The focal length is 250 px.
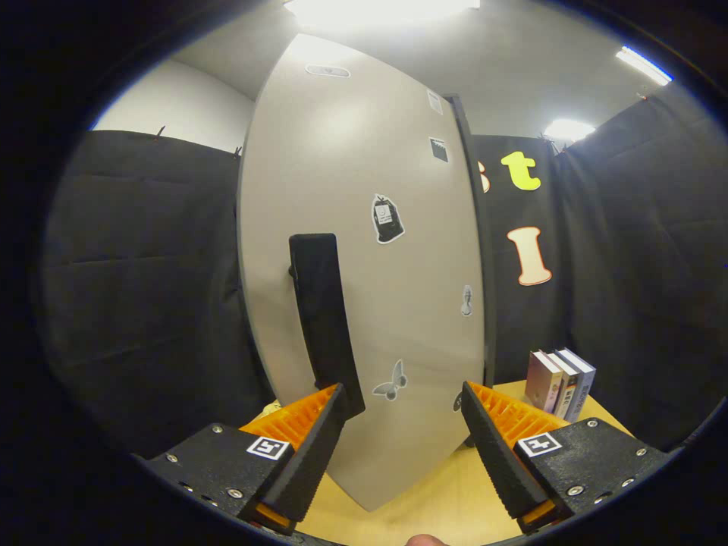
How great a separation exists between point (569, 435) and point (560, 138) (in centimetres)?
160.5

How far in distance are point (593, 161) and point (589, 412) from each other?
3.808 feet

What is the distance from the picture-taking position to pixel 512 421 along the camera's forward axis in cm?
8.2

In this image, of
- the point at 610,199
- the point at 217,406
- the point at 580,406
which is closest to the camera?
the point at 580,406

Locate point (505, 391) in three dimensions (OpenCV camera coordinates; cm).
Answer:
(45.7, 46.1, 64.3)

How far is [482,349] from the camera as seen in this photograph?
0.374 m

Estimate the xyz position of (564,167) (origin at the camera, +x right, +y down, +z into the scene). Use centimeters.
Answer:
(97.1, -64.2, 83.9)

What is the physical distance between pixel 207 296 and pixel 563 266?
5.309ft

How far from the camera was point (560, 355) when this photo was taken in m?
0.453

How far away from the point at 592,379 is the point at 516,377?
0.661 m

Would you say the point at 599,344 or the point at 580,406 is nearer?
the point at 580,406

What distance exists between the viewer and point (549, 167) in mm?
927

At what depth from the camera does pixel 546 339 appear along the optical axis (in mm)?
851

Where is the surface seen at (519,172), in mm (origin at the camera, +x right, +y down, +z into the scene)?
(749, -602, 977)

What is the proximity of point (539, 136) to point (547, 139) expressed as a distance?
0.055 m

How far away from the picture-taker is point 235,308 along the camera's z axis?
1.057 meters

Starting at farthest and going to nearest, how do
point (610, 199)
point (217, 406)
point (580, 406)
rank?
point (217, 406)
point (610, 199)
point (580, 406)

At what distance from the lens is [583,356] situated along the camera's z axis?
0.700 meters

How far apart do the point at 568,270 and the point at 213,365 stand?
65.90 inches

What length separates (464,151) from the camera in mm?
366

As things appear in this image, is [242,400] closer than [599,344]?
No

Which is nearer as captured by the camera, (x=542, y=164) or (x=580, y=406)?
(x=580, y=406)

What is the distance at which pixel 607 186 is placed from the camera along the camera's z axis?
1.923 ft
